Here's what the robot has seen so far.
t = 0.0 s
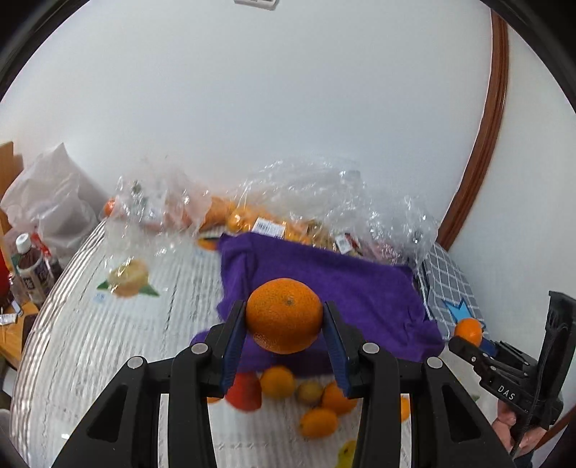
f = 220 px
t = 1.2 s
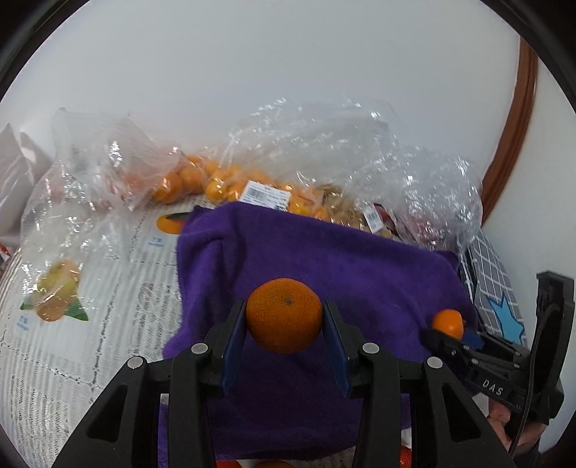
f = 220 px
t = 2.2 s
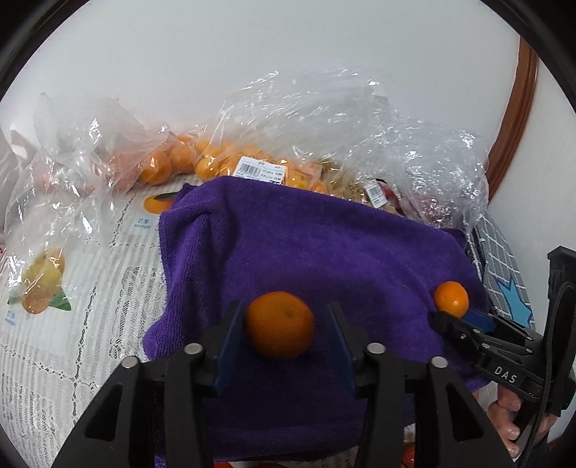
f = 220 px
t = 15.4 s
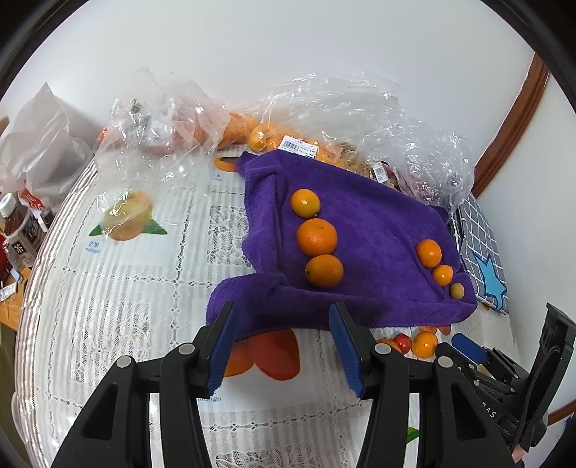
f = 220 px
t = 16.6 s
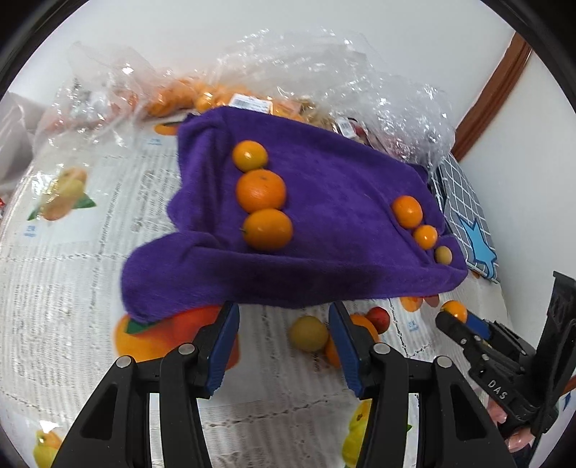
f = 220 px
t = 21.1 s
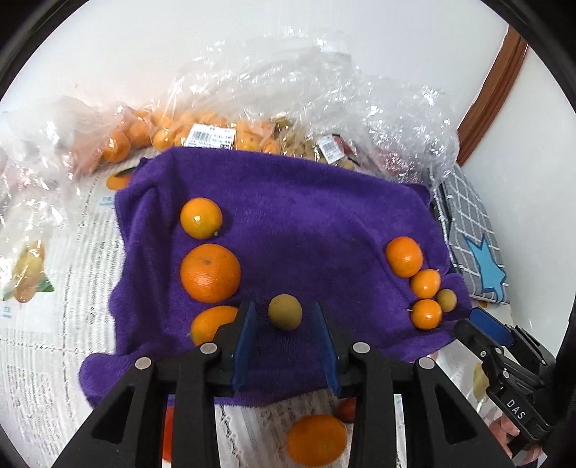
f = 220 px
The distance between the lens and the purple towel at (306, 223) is 0.221 m.
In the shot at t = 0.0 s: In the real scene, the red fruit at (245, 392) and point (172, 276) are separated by 0.180 m, point to point.
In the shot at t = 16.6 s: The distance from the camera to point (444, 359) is 0.063 m.
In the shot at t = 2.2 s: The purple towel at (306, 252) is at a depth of 0.203 m.
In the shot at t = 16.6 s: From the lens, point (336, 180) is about 0.261 m away.
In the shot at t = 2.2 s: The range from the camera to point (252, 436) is 0.068 m.
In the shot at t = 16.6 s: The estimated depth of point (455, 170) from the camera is 0.380 m.
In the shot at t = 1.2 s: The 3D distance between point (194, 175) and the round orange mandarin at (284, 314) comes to 0.241 m.
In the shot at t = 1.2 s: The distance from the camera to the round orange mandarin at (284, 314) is 0.105 m.
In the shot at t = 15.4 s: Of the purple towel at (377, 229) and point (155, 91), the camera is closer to point (155, 91).
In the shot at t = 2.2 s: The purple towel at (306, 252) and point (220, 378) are 0.150 m apart.
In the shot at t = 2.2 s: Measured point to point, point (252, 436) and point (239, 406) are 0.033 m apart.
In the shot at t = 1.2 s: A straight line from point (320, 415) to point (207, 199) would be 0.268 m long.
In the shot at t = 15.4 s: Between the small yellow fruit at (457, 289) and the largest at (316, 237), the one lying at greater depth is the small yellow fruit.
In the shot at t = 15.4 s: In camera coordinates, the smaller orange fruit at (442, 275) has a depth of 0.259 m.
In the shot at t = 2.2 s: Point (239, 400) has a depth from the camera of 0.101 m.
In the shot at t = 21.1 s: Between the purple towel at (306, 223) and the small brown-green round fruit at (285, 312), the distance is 0.105 m.
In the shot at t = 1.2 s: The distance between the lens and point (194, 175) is 0.267 m.
